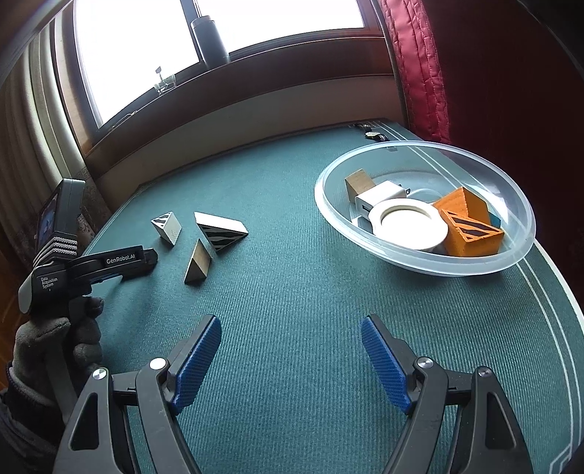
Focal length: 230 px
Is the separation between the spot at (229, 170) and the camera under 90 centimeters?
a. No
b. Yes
b
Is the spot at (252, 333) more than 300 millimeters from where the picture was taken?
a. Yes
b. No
b
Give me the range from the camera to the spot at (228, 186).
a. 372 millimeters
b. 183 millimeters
a
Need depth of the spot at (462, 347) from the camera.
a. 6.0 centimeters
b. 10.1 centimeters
b
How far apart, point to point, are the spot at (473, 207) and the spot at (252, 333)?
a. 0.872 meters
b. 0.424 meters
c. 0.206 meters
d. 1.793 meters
c
